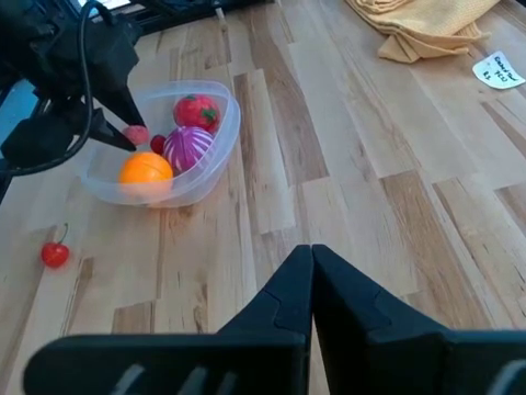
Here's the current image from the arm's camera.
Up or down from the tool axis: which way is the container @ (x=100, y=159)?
down

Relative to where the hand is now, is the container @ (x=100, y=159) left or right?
left

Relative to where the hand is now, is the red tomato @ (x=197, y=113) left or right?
left

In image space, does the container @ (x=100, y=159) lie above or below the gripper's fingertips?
Above.

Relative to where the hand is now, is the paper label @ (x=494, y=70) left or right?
right

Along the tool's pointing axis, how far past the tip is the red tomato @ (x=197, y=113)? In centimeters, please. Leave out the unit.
30.4

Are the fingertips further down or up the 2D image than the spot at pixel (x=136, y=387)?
Up.

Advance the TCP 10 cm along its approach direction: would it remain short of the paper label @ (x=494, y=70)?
Yes.

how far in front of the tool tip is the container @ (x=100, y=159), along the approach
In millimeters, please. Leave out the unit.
317

